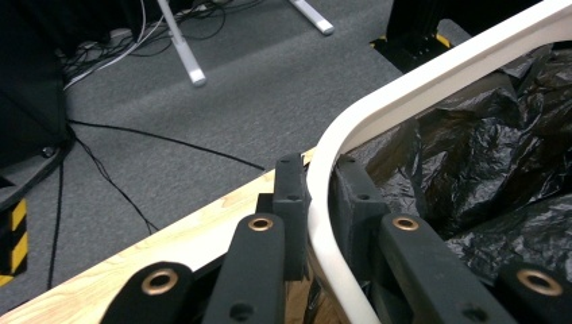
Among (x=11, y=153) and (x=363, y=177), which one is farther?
(x=11, y=153)

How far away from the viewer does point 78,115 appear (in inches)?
55.70

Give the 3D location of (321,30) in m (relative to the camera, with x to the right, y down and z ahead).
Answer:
(0.190, -0.721, 1.591)

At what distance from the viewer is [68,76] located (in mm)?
1560

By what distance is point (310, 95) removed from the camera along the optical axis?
1.373 metres

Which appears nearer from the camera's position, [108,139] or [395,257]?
[395,257]

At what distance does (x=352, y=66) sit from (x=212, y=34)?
2.712 feet

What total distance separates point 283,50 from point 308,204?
159.1 cm

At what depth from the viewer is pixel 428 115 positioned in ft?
0.419

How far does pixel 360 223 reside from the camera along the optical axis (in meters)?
0.078

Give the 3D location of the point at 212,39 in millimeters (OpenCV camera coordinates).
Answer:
(-420, -694, 1648)

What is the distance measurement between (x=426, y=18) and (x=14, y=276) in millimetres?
1892

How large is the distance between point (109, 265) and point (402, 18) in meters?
1.472

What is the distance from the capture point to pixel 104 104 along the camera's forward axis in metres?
1.442

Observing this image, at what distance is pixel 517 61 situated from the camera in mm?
134

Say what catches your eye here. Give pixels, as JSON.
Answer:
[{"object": "bag", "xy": [486, 162]}]

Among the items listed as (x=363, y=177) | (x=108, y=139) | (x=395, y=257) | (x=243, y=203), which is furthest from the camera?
(x=108, y=139)

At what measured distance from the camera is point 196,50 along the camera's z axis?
63.21 inches
